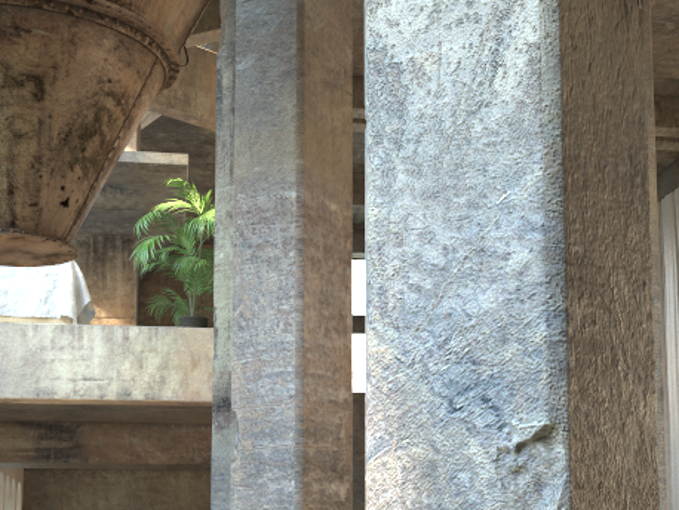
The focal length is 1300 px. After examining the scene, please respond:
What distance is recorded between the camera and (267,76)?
15.9ft

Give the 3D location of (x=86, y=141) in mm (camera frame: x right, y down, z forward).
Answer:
(-1466, -648, 7846)

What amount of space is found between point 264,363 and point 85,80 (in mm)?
3610

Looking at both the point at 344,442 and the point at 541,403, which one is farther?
the point at 344,442

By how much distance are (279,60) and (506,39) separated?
10.0 feet

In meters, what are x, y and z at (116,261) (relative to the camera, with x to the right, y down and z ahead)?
(-4.24, 0.16, 25.38)

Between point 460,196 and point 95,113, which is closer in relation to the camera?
point 460,196

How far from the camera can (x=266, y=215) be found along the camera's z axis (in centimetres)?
471

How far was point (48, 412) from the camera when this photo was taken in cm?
1785

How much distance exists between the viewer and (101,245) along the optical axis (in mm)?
25153

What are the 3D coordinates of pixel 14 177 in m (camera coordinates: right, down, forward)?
(-1.84, -0.43, 7.65)

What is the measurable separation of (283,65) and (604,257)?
311 centimetres

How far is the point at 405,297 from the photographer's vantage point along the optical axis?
1.84 m

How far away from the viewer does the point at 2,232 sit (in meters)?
7.64

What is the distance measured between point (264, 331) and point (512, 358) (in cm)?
295

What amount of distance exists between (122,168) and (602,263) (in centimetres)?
1337

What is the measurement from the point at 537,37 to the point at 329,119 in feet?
10.1

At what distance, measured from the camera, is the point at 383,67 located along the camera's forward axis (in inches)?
76.3

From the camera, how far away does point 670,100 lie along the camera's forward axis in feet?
70.4

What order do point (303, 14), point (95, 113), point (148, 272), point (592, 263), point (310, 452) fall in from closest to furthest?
point (592, 263), point (310, 452), point (303, 14), point (95, 113), point (148, 272)

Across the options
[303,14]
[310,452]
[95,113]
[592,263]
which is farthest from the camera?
[95,113]

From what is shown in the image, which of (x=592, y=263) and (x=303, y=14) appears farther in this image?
(x=303, y=14)

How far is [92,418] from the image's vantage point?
60.9 feet
